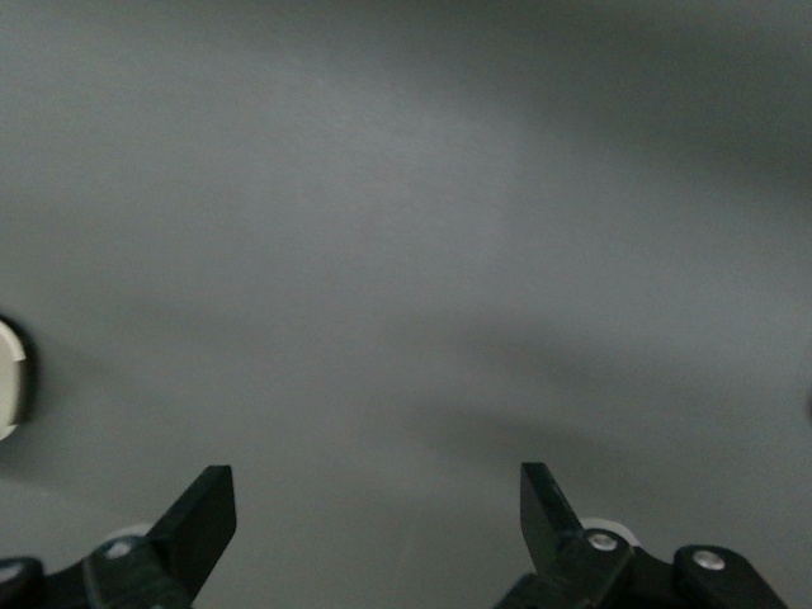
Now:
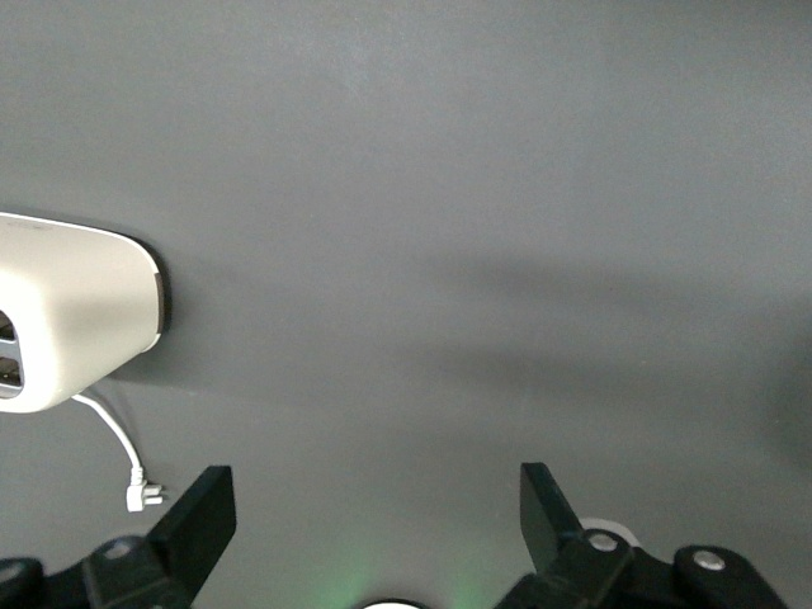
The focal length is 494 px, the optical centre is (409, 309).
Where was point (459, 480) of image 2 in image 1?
out of view
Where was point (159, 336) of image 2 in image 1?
[13, 428]
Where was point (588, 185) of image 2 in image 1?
[485, 328]
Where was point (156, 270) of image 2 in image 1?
[21, 357]
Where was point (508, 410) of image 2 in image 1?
[388, 558]
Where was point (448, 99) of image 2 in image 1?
[346, 223]
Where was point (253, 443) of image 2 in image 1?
hidden
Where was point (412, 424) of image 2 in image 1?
[283, 560]
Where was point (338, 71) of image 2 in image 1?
[237, 181]
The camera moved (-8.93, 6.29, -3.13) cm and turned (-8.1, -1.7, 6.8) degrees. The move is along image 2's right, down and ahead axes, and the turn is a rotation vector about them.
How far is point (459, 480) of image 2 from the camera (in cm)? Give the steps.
Same point in image 1: out of view, so can't triangulate
Depth by eye ≈ 57.8 cm
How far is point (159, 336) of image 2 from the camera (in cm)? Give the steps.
Same point in image 1: (13, 428)
Lens distortion: small
Without the rotation = (13, 428) rotated by (8.1, 1.7, -6.8) degrees = (59, 397)
Shift in x = 59 - 159 = -100 px
Pixels from centre = 59 - 409 = -350 px
Depth = (focal length * move right - pixels from centre * move ahead) / shift = (494 * (-8.93) - (-350) * (-3.13)) / (-100) = (-4411.42 - 1095.5) / (-100) = -5506.92 / (-100) = 55.1 cm
